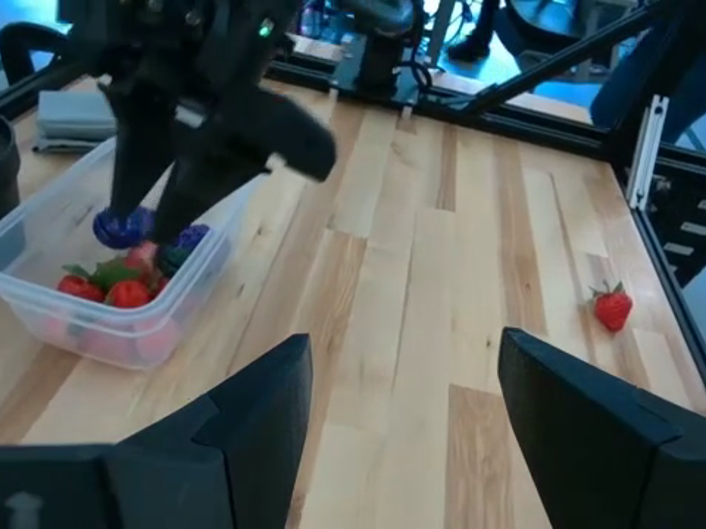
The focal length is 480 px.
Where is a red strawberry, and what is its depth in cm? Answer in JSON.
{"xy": [611, 300], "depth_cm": 44.0}
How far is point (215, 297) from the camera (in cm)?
39.1
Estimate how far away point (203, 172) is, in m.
0.263
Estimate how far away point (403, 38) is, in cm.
63.1
